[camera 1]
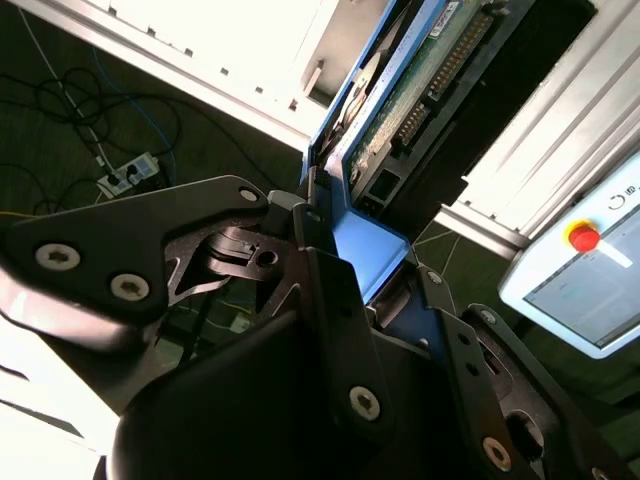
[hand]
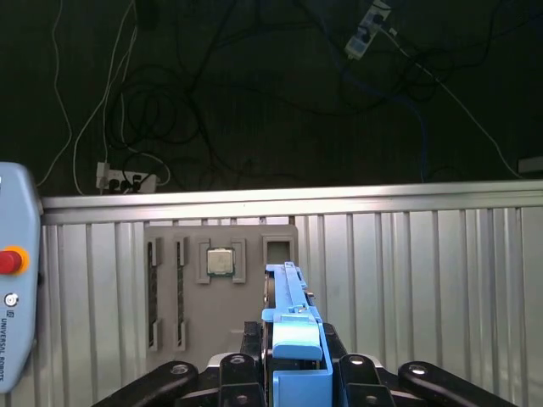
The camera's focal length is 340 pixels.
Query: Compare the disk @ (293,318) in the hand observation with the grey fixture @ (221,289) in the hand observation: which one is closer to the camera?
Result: The disk
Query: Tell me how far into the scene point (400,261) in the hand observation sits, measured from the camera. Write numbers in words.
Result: Eighteen inches
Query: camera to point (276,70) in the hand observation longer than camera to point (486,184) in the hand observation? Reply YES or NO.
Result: YES
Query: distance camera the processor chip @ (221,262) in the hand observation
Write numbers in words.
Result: Seventeen inches
